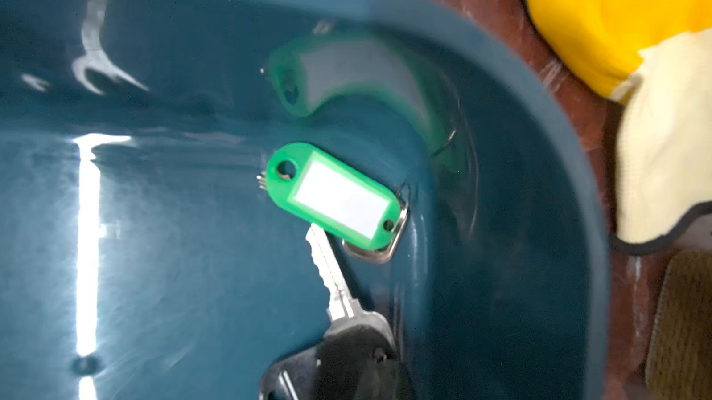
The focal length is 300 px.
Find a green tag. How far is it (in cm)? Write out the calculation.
Position in the image: (342, 196)
Opposite edges: (269, 161), (398, 230)
Span in the image = sqrt((398 - 269)**2 + (230 - 161)**2) = 146 px
True span ~ 4.9 cm
Distance from the camera = focal length * true span / span in the image = 300 * 4.9 / 146 = 10.1 cm
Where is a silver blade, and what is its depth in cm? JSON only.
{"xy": [330, 275], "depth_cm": 10.7}
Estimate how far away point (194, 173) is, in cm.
9.4
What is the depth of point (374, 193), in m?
0.104
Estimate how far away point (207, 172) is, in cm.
9.5
